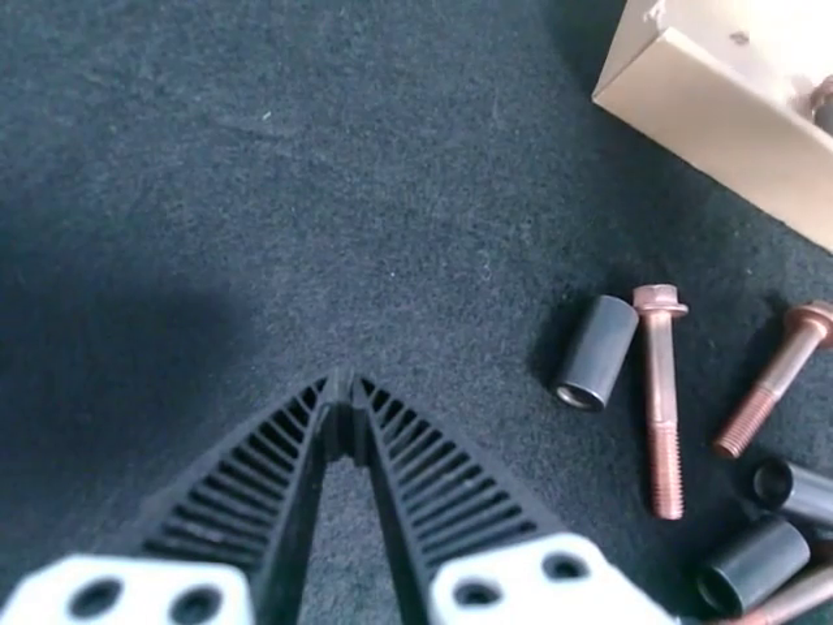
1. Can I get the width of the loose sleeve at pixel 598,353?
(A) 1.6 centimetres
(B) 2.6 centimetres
A
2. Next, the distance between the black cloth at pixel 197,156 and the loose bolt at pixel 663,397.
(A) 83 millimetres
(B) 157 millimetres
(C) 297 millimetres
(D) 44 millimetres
B
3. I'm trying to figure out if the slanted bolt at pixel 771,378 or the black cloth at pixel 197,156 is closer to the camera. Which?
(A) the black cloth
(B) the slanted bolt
A
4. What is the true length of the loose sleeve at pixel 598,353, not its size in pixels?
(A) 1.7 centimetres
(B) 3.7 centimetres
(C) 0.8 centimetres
B
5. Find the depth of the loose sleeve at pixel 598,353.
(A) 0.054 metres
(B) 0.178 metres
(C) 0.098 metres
B
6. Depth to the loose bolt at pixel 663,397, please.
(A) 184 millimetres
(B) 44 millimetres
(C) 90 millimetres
A
